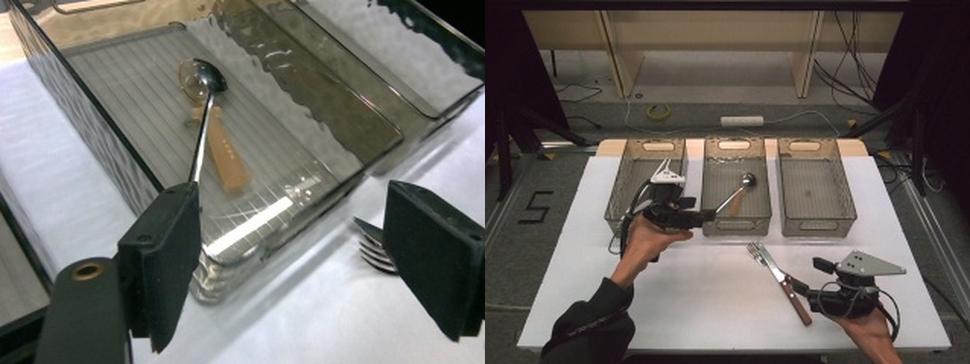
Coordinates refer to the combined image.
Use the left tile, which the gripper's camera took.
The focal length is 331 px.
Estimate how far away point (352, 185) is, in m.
0.187
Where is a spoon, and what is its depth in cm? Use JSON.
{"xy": [204, 113], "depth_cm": 27.2}
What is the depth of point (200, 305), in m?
0.199
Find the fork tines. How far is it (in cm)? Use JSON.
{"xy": [371, 246], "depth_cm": 25.0}
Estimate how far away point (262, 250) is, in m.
0.162
